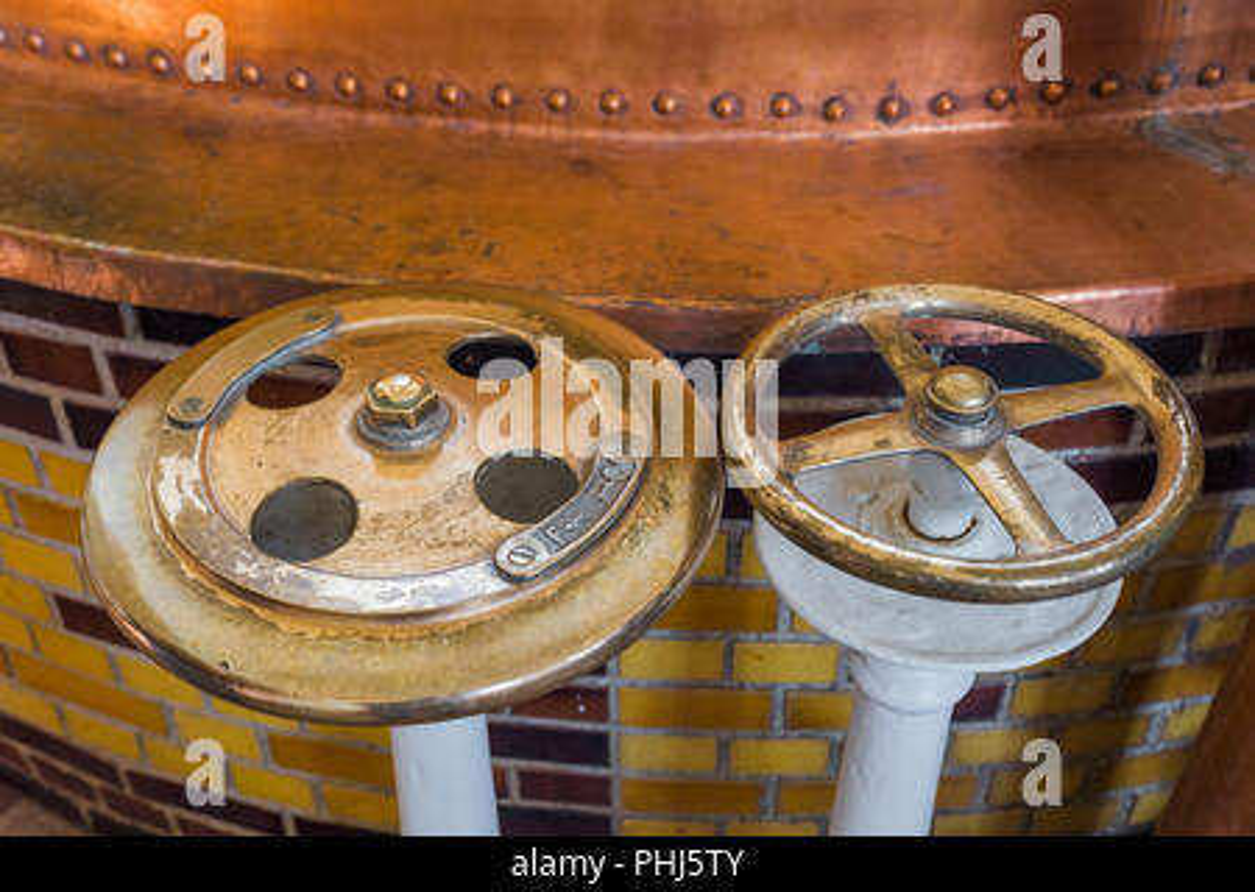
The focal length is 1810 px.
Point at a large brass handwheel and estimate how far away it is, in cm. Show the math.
Position in the image: (966, 441)
Edges: (726, 413), (1200, 475)
Apparent size = √((1200 - 726)² + (475 - 413)²) = 478 px
True size ≈ 28.1 cm
Distance = focal length × true size / apparent size = 1810 × 28.1 / 478 = 106.4 cm
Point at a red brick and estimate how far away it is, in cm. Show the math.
Position in the image: (567, 706)
Edges: (514, 709), (606, 706)
Apparent size = √((606 - 514)² + (709 - 706)²) = 92 px
True size ≈ 8.2 cm
Distance = focal length × true size / apparent size = 1810 × 8.2 / 92 = 161.3 cm
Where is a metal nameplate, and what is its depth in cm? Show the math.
Position in the image: (573, 522)
Edges: (503, 575), (642, 464)
Apparent size = √((642 - 503)² + (575 - 464)²) = 178 px
True size ≈ 10.3 cm
Distance = focal length × true size / apparent size = 1810 × 10.3 / 178 = 104.7 cm
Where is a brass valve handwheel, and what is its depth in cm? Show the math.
Position in the image: (397, 503)
Edges: (85, 536), (720, 475)
Apparent size = √((720 - 85)² + (536 - 475)²) = 638 px
True size ≈ 37.7 cm
Distance = focal length × true size / apparent size = 1810 × 37.7 / 638 = 107.0 cm
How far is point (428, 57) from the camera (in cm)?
138.3
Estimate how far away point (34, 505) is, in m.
1.638
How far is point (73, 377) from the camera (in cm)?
149.9
